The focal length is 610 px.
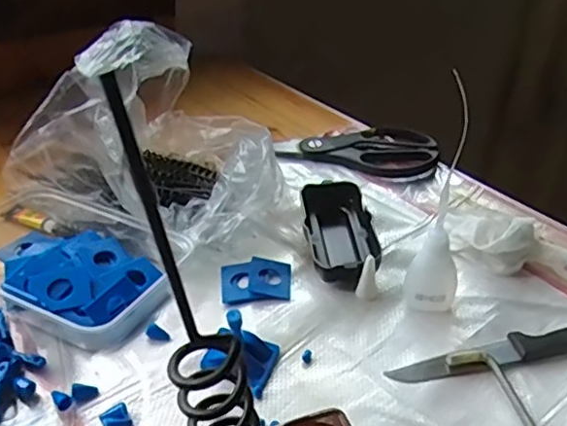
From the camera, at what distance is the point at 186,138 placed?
1.991 feet

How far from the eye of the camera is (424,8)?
151.1cm

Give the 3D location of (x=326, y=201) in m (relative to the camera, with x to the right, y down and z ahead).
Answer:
(0.037, -0.010, 0.533)

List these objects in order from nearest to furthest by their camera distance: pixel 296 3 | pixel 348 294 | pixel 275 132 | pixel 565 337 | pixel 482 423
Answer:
pixel 482 423
pixel 565 337
pixel 348 294
pixel 275 132
pixel 296 3

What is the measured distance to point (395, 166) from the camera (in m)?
0.60

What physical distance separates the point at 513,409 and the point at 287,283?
176 mm

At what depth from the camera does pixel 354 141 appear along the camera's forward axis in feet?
2.04

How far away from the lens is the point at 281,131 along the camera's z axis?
66.9cm

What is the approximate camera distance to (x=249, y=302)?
17.62 inches

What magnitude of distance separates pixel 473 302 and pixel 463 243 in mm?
54

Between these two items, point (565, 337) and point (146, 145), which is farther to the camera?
point (146, 145)

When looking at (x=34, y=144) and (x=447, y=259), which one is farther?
(x=34, y=144)

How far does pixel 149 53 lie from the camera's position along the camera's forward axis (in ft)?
1.62

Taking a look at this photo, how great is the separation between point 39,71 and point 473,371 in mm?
641

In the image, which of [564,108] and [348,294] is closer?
[348,294]

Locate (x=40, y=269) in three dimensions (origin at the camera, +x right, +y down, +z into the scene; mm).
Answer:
(-175, 41, 442)

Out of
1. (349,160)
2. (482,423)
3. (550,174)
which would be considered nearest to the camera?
(482,423)

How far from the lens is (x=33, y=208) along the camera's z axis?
1.736 feet

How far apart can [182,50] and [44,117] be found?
13.5cm

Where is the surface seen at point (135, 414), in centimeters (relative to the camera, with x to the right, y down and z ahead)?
(-8.9, 12.2, 37.3)

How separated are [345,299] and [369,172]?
17.5cm

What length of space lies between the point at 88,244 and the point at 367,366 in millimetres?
234

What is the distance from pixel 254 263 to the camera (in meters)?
0.48
